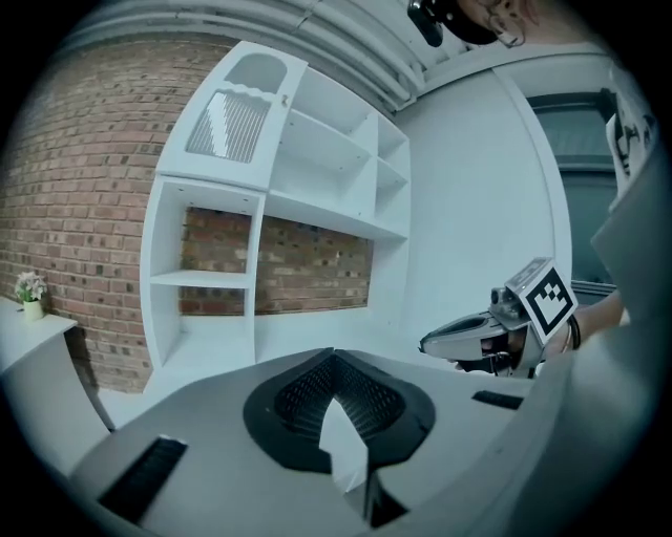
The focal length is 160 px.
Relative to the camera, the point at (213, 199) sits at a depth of 384 millimetres.
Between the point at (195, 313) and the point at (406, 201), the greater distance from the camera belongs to the point at (406, 201).
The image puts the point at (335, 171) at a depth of 766 millimetres.
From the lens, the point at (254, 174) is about 347 millimetres away.
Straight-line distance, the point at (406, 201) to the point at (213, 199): 858 millimetres.
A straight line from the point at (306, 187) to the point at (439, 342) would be 762 millimetres long.
